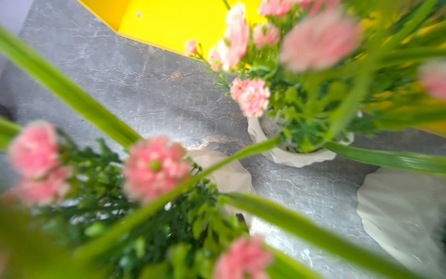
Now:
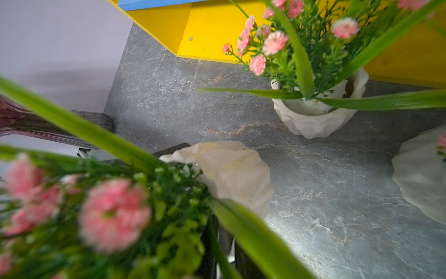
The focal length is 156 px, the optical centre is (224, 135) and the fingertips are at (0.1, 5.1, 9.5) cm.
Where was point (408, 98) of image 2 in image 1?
[421, 161]
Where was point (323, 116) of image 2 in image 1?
[308, 157]
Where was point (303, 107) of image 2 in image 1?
[286, 143]
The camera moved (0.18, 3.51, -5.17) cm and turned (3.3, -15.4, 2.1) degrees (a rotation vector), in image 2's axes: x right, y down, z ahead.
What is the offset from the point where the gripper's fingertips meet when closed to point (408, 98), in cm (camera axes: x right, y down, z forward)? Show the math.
In image 1: (421, 161)
Lens distortion: small
Without the rotation = (421, 161) rotated by (-3.3, 15.4, -2.1) degrees = (599, 176)
Shift in x = 599 − 408 = 191 px
Pixels from centre = 599 − 224 = 375 px
Depth = (focal length × move right − pixels from centre × move ahead) ÷ shift = (156 × 0.18 − 375 × (-5.17)) ÷ 191 = (28.08 − (-1938.75)) ÷ 191 = 1966.83 ÷ 191 = 10.3 cm
Right of the camera ≈ 12.2 cm
Down from the camera ≈ -2.3 cm
From the fingertips = (right, down, depth) − fingertips = (12.2, -2.3, 10.3) − (0.1, 5.1, 9.5) = (12.1, -7.4, 0.8) cm
Would the fingertips close on that exact spot? no
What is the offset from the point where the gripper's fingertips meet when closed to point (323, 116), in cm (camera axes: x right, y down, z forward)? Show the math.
In image 1: (308, 157)
Lens distortion: small
Without the rotation = (308, 157) rotated by (-3.3, 15.4, -2.1) degrees = (376, 167)
Shift in x = 376 − 323 = 53 px
Pixels from centre = 376 − 224 = 152 px
Depth = (focal length × move right − pixels from centre × move ahead) ÷ shift = (156 × 0.18 − 152 × (-5.17)) ÷ 53 = (28.08 − (-785.84)) ÷ 53 = 813.92 ÷ 53 = 15.4 cm
Right of the camera ≈ 9.8 cm
Down from the camera ≈ -1.7 cm
From the fingertips = (right, down, depth) − fingertips = (9.8, -1.7, 15.4) − (0.1, 5.1, 9.5) = (9.7, -6.8, 5.9) cm
Would the fingertips close on that exact spot? no
